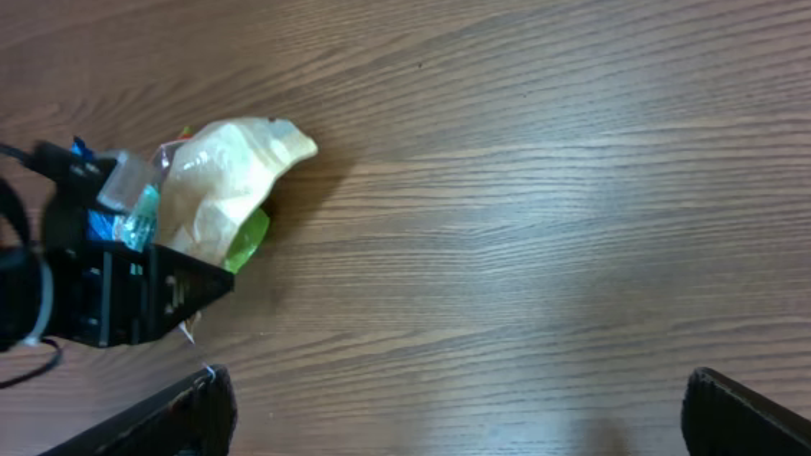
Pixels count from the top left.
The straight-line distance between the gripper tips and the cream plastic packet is 0.350 m.
